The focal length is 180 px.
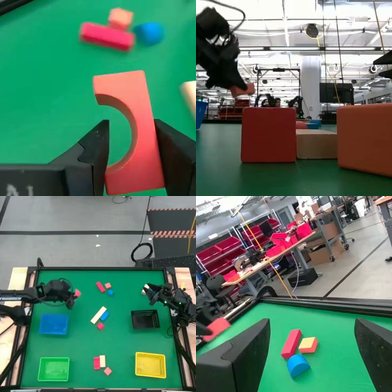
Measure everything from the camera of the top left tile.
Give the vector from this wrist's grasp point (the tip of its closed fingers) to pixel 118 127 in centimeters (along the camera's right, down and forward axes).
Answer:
(0.5, 1.5, 10.2)

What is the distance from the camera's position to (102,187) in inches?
3.12

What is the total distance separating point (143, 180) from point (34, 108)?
0.514 feet

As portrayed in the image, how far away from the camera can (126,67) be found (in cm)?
25.4

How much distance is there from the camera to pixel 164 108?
0.233m

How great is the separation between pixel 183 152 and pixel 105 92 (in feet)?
0.154

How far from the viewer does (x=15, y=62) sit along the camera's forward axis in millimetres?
227

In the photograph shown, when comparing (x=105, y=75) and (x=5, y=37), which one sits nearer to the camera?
(x=105, y=75)

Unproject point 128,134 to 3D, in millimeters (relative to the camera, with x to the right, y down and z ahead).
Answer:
(37, 43, 208)

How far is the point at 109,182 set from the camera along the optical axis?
0.265 feet

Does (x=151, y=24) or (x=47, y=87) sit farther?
(x=151, y=24)

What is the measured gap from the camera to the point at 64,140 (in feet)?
0.634

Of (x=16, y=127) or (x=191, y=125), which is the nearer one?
(x=16, y=127)

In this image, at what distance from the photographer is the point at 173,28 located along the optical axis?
313 millimetres

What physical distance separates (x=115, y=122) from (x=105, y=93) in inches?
4.88

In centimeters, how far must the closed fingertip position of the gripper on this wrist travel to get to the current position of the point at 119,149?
9.7

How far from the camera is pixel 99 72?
242 mm

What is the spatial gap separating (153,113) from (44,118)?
135mm

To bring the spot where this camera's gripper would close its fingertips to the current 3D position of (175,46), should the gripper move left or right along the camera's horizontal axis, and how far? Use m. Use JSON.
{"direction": "right", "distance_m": 0.114}

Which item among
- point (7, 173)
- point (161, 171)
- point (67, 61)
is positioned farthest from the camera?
point (67, 61)

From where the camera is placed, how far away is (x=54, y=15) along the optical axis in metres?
0.277

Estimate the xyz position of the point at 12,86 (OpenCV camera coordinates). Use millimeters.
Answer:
(-98, -13, 212)

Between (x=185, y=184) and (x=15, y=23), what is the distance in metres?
0.280

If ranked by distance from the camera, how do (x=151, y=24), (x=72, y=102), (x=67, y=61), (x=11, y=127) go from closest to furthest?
1. (x=11, y=127)
2. (x=72, y=102)
3. (x=67, y=61)
4. (x=151, y=24)

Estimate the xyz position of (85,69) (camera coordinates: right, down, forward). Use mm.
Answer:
(-16, -38, 240)

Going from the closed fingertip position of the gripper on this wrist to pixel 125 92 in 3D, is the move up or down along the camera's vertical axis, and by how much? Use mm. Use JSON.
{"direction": "up", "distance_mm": 23}

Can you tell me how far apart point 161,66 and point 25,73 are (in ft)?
0.631
